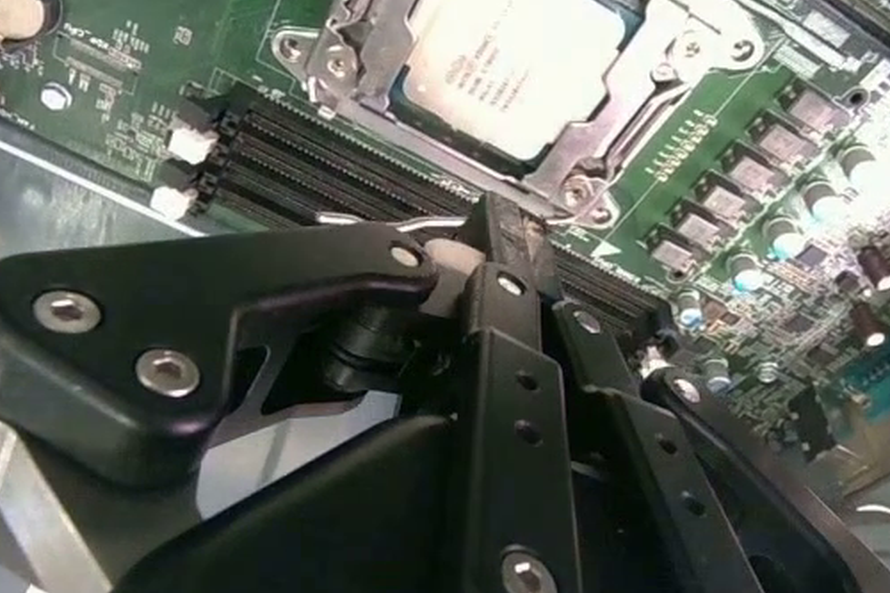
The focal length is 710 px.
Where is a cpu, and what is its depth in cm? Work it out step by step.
Location: (527, 48)
Opposite edges: (420, 5), (599, 102)
Span in pixels = sqrt((599 - 420)^2 + (102 - 5)^2) = 204 px
Physical span ≈ 4.9 cm
Distance = focal length * physical span / span in pixels = 710 * 4.9 / 204 = 17.1 cm
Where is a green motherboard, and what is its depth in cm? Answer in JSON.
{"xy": [86, 9], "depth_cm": 17.7}
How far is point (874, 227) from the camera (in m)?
0.20
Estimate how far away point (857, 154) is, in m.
0.18
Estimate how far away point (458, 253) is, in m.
0.13
